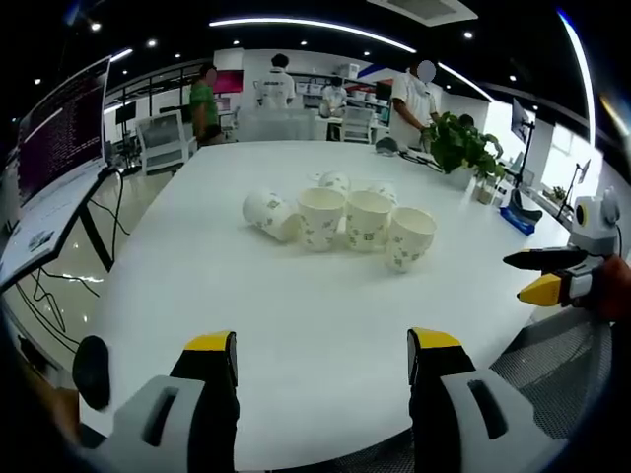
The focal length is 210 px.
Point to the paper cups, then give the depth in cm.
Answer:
(321, 222), 29.4 cm

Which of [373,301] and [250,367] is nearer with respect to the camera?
[250,367]

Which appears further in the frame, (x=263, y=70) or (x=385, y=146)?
(x=263, y=70)

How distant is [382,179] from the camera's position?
2.145ft

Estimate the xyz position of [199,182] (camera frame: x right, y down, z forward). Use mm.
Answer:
(-365, -164, 542)

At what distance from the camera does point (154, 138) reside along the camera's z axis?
3.903 feet

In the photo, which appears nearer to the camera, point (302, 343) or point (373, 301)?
point (302, 343)

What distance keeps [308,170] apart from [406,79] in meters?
1.32

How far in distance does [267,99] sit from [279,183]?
6.499 feet

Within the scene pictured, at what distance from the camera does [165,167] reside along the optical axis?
4.450 ft

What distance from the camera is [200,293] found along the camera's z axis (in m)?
0.25

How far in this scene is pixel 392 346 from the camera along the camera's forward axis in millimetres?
210

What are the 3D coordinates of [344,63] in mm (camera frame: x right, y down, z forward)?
(651, -4656, 4146)

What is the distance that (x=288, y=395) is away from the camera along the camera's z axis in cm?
15.9

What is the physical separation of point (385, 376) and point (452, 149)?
802 mm

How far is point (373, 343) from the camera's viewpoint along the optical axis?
0.21 m

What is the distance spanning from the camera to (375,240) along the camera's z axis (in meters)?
0.33

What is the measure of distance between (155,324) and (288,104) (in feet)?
8.23
